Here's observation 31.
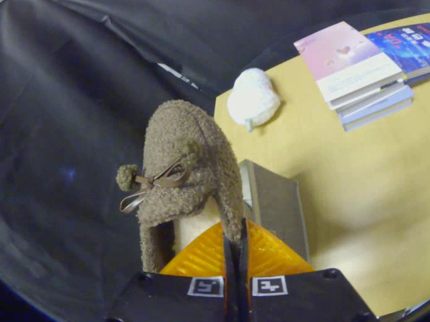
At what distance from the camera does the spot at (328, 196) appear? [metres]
0.333 m
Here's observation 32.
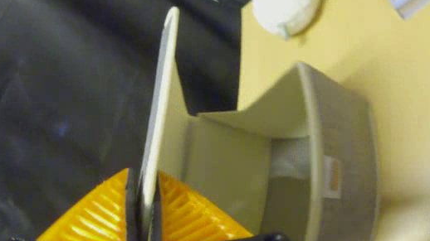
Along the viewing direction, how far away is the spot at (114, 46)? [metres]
0.594 m
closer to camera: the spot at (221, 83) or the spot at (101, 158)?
the spot at (101, 158)
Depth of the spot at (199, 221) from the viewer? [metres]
0.100 m
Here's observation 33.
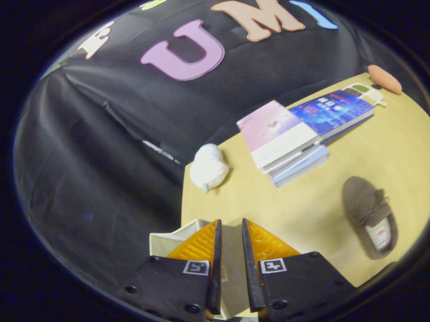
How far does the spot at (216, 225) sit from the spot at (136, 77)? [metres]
0.745 m
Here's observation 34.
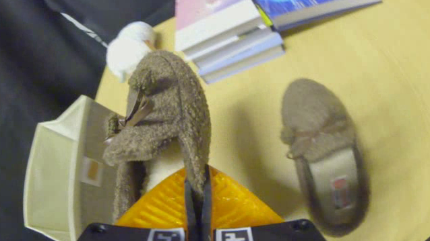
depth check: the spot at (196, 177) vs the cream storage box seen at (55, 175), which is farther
the cream storage box seen at (55, 175)
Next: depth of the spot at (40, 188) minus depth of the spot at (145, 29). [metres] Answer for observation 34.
-0.228 m
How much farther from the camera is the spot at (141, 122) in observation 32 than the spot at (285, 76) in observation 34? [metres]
0.265 m
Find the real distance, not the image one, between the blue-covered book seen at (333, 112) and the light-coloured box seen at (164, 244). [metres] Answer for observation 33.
0.617 m
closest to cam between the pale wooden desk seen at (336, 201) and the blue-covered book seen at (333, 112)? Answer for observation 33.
the pale wooden desk
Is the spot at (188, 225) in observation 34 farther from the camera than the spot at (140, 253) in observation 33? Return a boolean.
false
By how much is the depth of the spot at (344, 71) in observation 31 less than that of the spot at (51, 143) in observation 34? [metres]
0.070 m
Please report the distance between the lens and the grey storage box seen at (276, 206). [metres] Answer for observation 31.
0.272 m
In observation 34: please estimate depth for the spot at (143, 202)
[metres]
0.103 m
